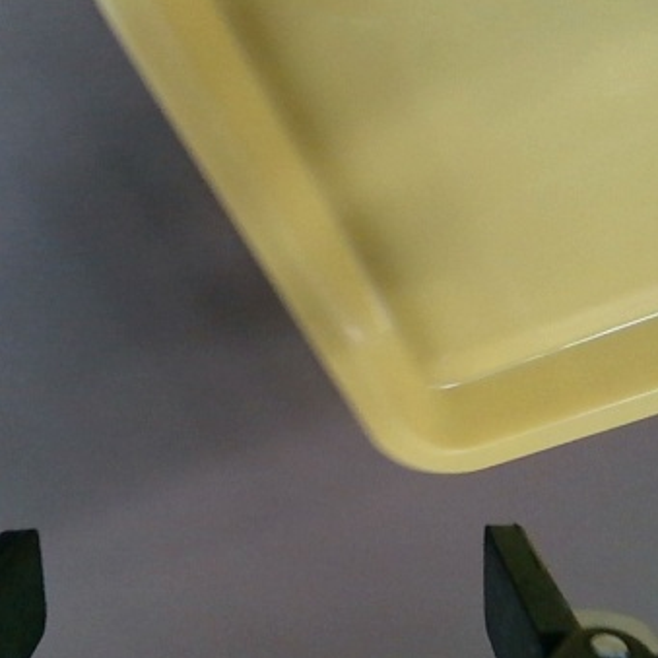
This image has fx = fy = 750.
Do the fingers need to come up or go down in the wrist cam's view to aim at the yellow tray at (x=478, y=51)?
Up.
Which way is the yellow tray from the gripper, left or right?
Right.
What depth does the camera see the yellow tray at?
251 mm.
